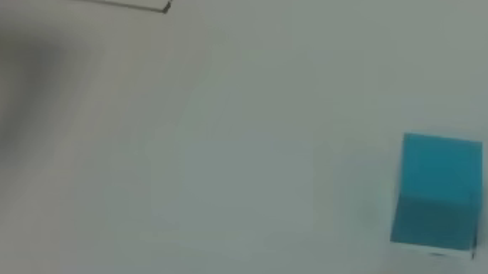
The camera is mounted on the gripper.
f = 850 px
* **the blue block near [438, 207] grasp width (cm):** 3.9
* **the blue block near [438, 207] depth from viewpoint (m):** 0.402
